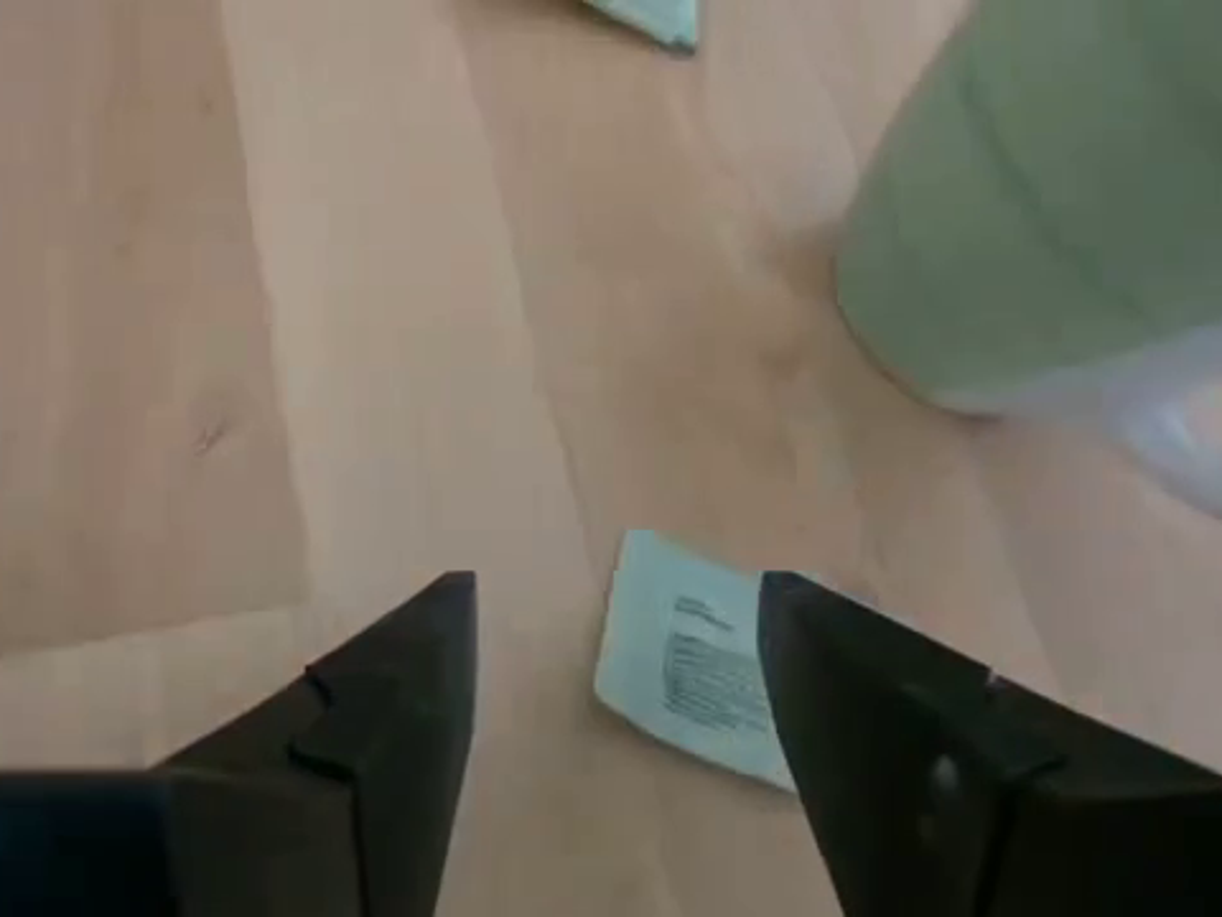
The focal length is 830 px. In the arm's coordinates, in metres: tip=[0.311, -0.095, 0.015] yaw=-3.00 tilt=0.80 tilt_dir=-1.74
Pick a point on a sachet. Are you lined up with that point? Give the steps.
Sachet: at (693, 661)
Going straight down, the gripper lands at: (553, 638)
Gap right in the picture ~ 0.025 m
Gap up in the picture ~ -0.003 m
Picture right, in the arm's axes = (cos(yaw), sin(yaw)) = (cos(-3.00), sin(-3.00)) = (-0.990, -0.141)
Picture up, in the arm's axes = (-sin(yaw), cos(yaw)) = (0.141, -0.990)
Move = gap right * picture right + gap up * picture up = 0.025 * (-0.990, -0.141) + (-0.003) * (0.141, -0.990) = (-0.025, -0.001) m
Target = tip + move = (0.311, -0.095) + (-0.025, -0.001) = (0.286, -0.096) m
Distance to move = sqrt((-0.025)**2 + (-0.001)**2) = 0.025 m
Lined up (within 0.02 m)? 0.025 >= 0.02, so no
